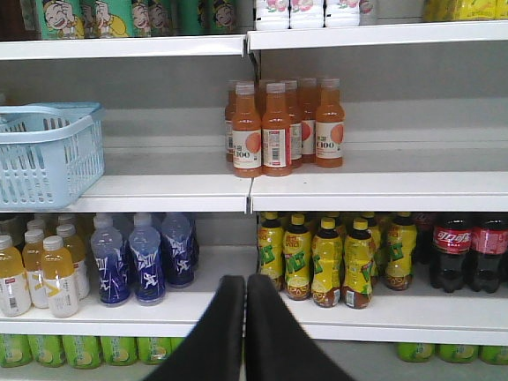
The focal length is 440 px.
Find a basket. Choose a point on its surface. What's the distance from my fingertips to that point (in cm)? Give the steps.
Where the fingertips would meet: pixel (244, 306), depth ~ 12.0 cm
Basket: pixel (38, 153), depth ~ 77.0 cm
Forward = object depth - fingertip depth = 77.0 - 12.0 = 65.0 cm
Right of the fingertips ~ -36.1 cm
Down from the fingertips ~ -10.7 cm
Total distance = sqrt(forward**2 + right**2 + down**2) = sqrt(65.0**2 + (-36.1)**2 + (-10.7)**2) = 75.1 cm
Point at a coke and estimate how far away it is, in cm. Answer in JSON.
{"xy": [453, 227], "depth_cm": 98.6}
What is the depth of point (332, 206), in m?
0.845
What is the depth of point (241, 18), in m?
1.081
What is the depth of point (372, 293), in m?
1.038
